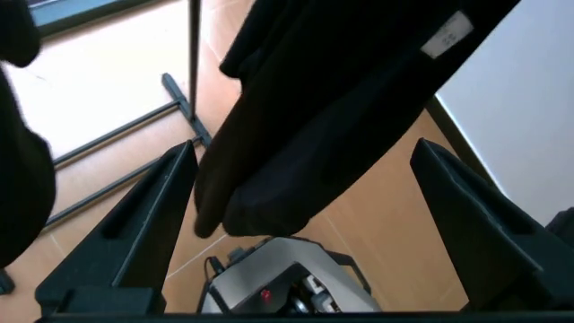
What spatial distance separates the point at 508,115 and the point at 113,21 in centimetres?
170.8

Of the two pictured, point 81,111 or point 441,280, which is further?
point 441,280

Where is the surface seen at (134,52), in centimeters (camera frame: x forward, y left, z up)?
(113.3, 56.9, 42.2)

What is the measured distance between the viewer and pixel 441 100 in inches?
58.83

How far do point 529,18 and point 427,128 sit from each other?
61.2 centimetres

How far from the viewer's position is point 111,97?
1.07m

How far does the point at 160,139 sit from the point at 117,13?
52.6 centimetres

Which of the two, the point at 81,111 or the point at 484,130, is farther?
the point at 484,130

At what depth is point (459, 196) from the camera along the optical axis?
158 millimetres

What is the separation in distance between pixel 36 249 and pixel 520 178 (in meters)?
2.05

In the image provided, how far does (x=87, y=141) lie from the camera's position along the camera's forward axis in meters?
1.02

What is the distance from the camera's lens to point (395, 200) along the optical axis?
137.2cm

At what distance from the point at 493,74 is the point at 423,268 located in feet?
2.96

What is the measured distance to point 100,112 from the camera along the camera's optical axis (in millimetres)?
1055

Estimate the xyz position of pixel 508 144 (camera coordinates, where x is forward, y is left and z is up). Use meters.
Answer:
(1.382, -1.079, 0.084)

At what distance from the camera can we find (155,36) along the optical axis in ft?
3.85

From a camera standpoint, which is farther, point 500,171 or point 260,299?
point 500,171

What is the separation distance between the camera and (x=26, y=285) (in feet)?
2.97

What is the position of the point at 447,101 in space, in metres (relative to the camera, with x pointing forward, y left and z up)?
(1.476, -0.834, 0.303)

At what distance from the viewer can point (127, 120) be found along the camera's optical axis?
1078mm

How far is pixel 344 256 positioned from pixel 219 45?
3.244 feet
